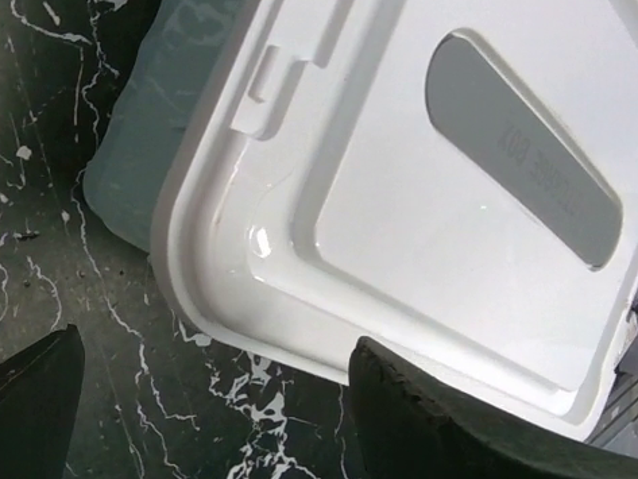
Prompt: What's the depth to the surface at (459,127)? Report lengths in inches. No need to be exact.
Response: 8 in.

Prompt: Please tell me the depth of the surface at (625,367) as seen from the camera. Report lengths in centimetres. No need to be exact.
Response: 80 cm.

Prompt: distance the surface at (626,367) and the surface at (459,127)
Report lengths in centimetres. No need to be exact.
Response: 70 cm.

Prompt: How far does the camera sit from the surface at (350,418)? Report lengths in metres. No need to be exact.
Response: 0.44 m.

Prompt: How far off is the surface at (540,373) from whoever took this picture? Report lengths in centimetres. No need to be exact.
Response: 28 cm.

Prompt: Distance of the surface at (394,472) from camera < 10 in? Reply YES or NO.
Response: YES.

